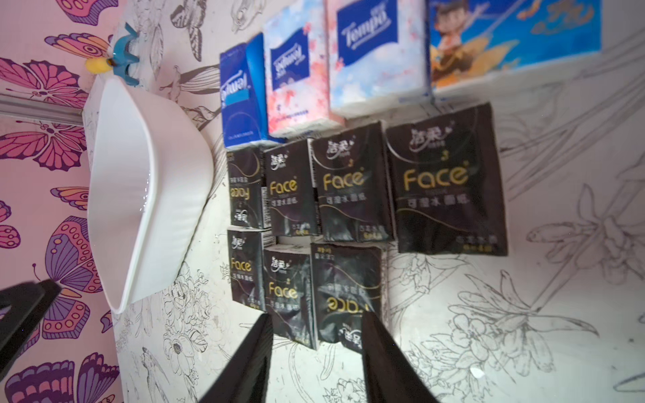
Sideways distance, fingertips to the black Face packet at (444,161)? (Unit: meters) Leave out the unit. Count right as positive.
0.058
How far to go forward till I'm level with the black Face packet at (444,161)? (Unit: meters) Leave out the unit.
0.038
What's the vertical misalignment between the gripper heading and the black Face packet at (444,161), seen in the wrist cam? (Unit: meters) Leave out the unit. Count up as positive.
0.055
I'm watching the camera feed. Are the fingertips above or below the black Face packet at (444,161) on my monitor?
below
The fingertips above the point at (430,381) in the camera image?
yes
